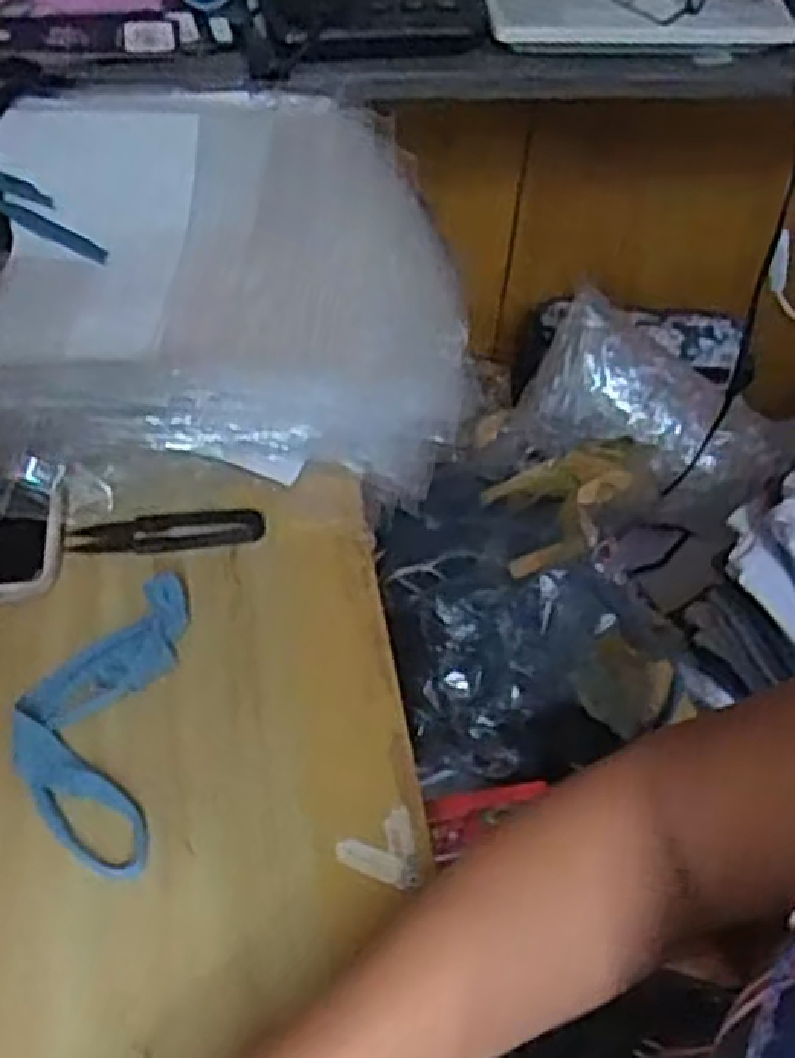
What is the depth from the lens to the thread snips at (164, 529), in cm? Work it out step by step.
Edges: (64, 541), (265, 527)
Physical size parallel to the image plane ~ 10.5 cm
Size in pixels = sqrt((265 - 64)**2 + (541 - 527)**2) = 201 px
Focal length ~ 1050 px
Distance from the camera = focal length * physical size / size in pixels = 1050 * 10.5 / 201 = 54.9 cm
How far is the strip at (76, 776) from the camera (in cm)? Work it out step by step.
Edges: (168, 570), (114, 879)
Physical size parallel to the image plane ~ 14.1 cm
Size in pixels = sqrt((168 - 114)**2 + (879 - 570)**2) = 314 px
Distance from the camera = focal length * physical size / size in pixels = 1050 * 14.1 / 314 = 47.1 cm
